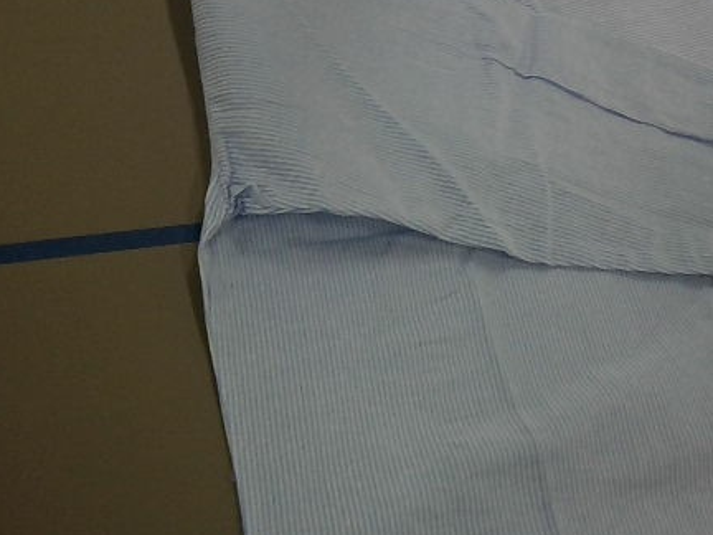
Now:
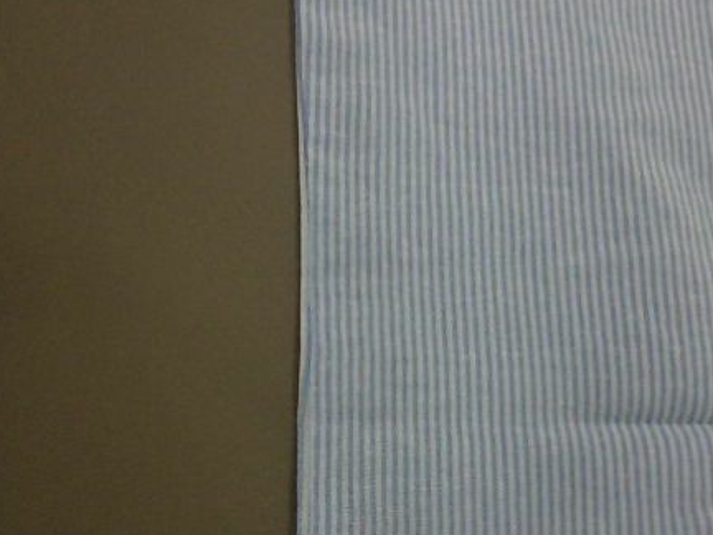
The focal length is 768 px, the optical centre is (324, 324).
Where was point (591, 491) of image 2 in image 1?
out of view
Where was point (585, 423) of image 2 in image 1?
out of view
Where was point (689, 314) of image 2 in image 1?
out of view
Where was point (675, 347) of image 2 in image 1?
out of view
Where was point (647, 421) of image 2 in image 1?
out of view
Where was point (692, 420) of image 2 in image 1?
out of view
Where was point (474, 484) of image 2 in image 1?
out of view
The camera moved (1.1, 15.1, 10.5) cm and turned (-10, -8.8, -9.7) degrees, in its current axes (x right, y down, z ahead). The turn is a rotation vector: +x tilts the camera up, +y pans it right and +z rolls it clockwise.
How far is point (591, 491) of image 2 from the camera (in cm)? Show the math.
In image 1: out of view, so can't triangulate
Depth ~ 17.4 cm
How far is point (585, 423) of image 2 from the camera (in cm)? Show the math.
In image 1: out of view, so can't triangulate
Depth ~ 17.9 cm
